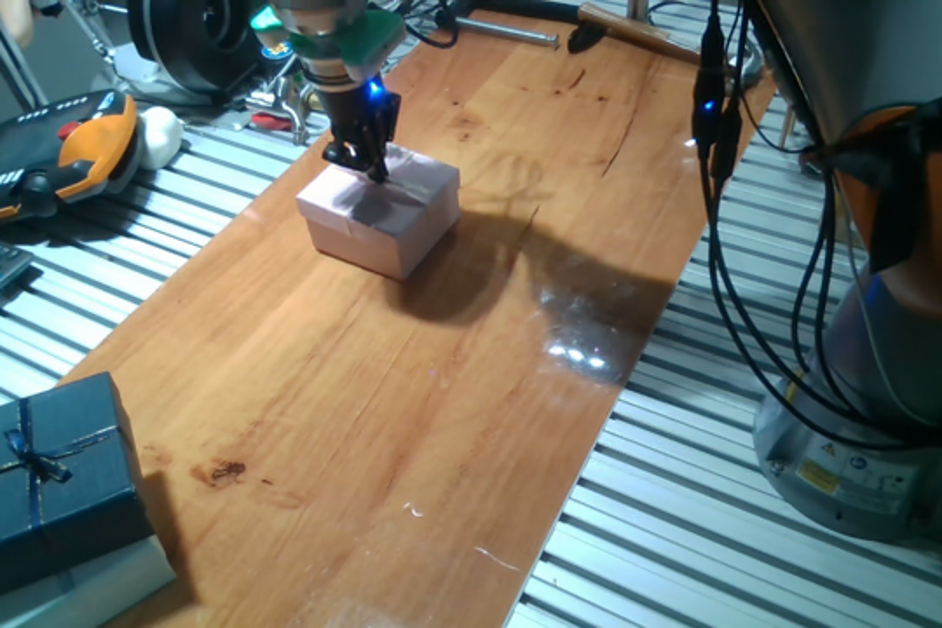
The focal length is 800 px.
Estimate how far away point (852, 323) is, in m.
0.686
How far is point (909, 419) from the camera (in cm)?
66.2
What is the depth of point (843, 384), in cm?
68.5
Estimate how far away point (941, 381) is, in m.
0.650
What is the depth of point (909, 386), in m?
0.655
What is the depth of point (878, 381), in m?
0.664
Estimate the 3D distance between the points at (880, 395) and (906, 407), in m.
0.022
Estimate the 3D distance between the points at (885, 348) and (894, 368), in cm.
1.9
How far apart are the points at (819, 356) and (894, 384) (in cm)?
6.9
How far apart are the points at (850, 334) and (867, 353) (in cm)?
2.2
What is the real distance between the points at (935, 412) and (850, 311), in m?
0.106
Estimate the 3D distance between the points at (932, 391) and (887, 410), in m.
0.038
